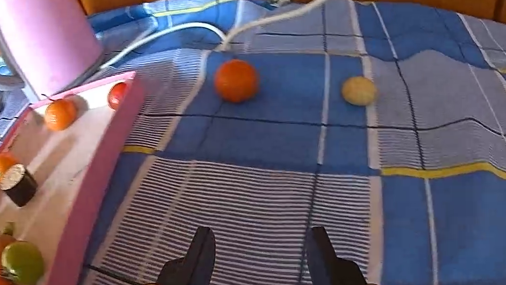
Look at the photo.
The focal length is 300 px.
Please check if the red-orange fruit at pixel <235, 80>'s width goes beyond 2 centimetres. Yes.
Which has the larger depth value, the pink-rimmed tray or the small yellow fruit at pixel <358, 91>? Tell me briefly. Looks like the small yellow fruit.
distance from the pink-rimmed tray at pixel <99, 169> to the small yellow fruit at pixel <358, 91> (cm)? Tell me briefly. 22.2 centimetres or so.
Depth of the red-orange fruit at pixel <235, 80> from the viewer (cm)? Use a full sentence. The camera is 25.9 centimetres from the red-orange fruit at pixel <235, 80>.
